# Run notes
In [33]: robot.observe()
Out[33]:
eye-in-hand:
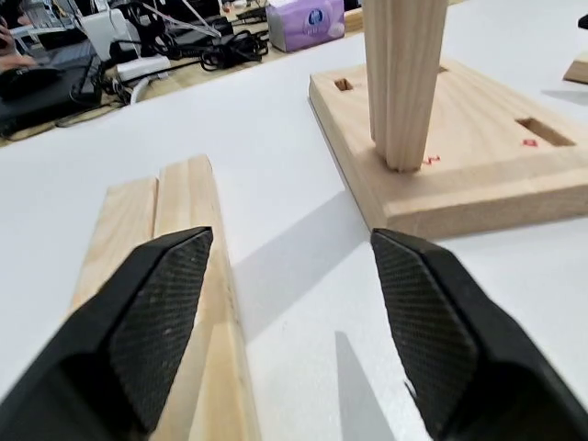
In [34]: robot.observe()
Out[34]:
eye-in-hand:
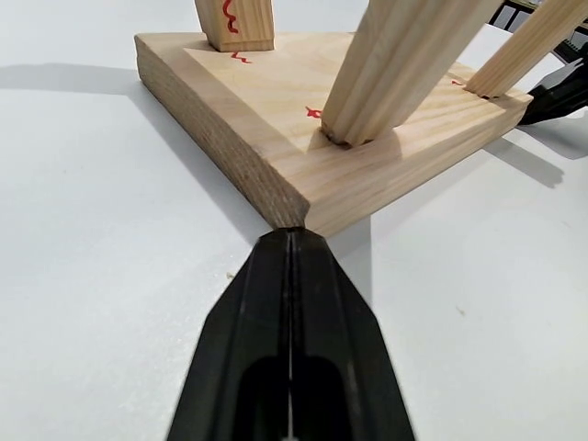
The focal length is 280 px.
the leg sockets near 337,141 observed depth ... 0.11 meters.
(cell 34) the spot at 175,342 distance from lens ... 0.08 meters.
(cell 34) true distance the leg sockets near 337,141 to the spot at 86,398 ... 0.11 meters.
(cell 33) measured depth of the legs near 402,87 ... 0.13 meters.
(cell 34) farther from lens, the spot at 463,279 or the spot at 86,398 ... The spot at 463,279.
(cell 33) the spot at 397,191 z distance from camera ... 0.15 meters.
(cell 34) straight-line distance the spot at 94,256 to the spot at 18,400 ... 0.04 meters.
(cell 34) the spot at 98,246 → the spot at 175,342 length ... 0.04 meters.
